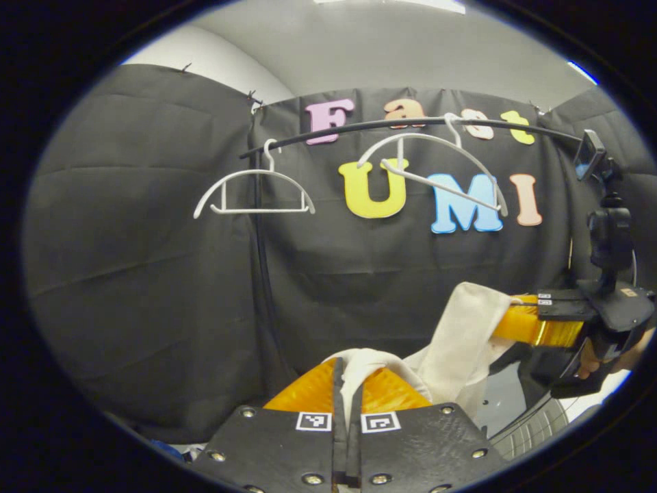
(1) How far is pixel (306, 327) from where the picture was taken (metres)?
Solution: 1.086
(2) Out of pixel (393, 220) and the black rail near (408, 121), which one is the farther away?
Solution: pixel (393, 220)
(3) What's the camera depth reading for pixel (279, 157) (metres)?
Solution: 1.084
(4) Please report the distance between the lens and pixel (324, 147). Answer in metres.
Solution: 1.020
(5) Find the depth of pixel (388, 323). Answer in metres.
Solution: 0.956
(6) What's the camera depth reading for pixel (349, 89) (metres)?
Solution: 0.968
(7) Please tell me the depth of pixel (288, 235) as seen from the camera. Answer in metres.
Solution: 1.087
